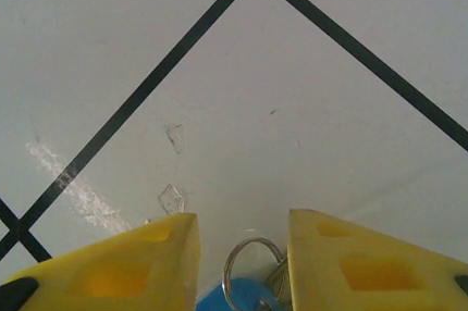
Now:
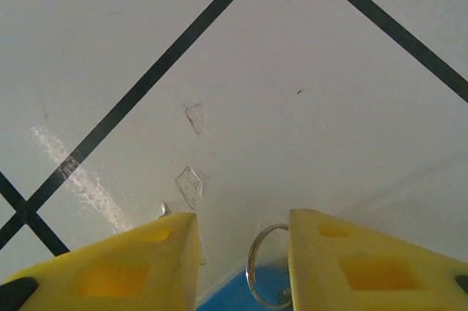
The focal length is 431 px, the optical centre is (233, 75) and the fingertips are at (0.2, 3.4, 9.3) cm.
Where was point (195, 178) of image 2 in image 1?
[177, 195]
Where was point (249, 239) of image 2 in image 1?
[226, 252]
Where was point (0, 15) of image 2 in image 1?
out of view
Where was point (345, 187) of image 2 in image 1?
[316, 201]
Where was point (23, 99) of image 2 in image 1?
[15, 123]
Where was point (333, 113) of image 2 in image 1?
[304, 132]
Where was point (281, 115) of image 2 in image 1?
[256, 134]
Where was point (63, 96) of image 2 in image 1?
[53, 120]
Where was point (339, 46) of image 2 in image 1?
[309, 68]
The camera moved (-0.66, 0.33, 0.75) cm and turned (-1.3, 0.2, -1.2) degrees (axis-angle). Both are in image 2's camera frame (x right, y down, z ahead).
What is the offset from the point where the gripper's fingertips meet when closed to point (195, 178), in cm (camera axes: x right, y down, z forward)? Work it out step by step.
Match in image 1: (177, 195)
Lens distortion: small
Without the rotation = (177, 195) rotated by (1.3, -0.2, 1.2) degrees = (173, 183)
Disparity in x = 173 - 195 = -22 px
Pixels from centre = 173 - 233 = -60 px
Depth = (focal length * move right - pixels from centre * move ahead) / disparity = (431 * (-0.66) - (-60) * 0.75) / (-22) = (-284.46 - (-45)) / (-22) = -239.46 / (-22) = 10.9 cm
Right of the camera = (x - centre x) * depth / focal length = (195 - 233) * 10.9 / 431 = -1.0 cm
Down from the camera = (y - centre y) * depth / focal length = (178 - 75) * 10.9 / 431 = 2.6 cm
Offset = (right, down, depth) - fingertips = (-1.0, 2.6, 10.9) - (0.2, 3.4, 9.3) = (-1.2, -0.8, 1.6) cm
Between the fingers? no
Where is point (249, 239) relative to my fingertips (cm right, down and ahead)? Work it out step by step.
Match in image 1: (226, 252)
Lens distortion: small
Without the rotation = (226, 252) rotated by (1.3, -0.2, 1.2) degrees = (221, 240)
Disparity in x = 221 - 249 = -28 px
Pixels from centre = 221 - 233 = -12 px
Depth = (focal length * move right - pixels from centre * move ahead) / disparity = (431 * (-0.66) - (-12) * 0.75) / (-28) = (-284.46 - (-9)) / (-28) = -275.46 / (-28) = 9.8 cm
Right of the camera = (x - centre x) * depth / focal length = (249 - 233) * 9.8 / 431 = 0.4 cm
Down from the camera = (y - centre y) * depth / focal length = (239 - 75) * 9.8 / 431 = 3.7 cm
Offset = (right, down, depth) - fingertips = (0.4, 3.7, 9.8) - (0.2, 3.4, 9.3) = (0.2, 0.3, 0.5) cm
Between the fingers? yes
